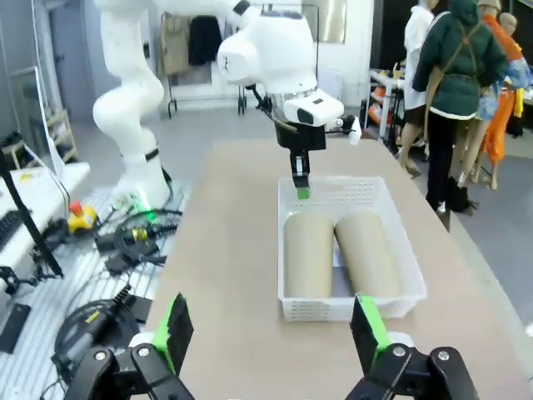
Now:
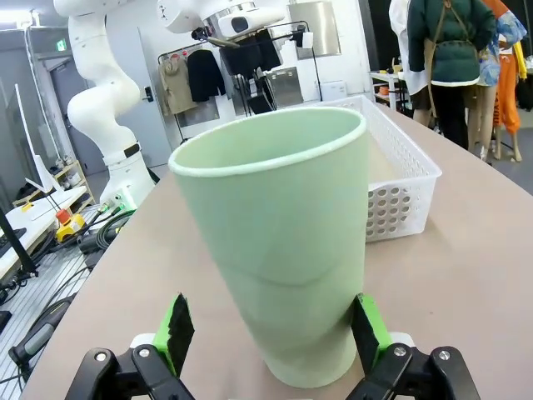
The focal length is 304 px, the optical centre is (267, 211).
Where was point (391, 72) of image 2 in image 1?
[391, 76]
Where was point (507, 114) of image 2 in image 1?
[493, 144]
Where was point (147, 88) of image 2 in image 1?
[146, 45]
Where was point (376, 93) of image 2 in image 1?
[371, 92]
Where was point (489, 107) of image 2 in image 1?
[477, 140]
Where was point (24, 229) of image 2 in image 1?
[31, 210]
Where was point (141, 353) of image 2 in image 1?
on the gripper
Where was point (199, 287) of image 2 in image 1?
[254, 342]
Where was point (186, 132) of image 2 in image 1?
[176, 92]
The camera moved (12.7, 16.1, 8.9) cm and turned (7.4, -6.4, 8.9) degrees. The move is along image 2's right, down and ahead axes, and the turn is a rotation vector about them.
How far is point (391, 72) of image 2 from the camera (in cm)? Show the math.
In image 1: (391, 76)
Lens distortion: too large to triangulate
Depth ≈ 275.8 cm
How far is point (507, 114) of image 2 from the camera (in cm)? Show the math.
In image 1: (493, 144)
Lens distortion: too large to triangulate
Depth ≈ 190.2 cm
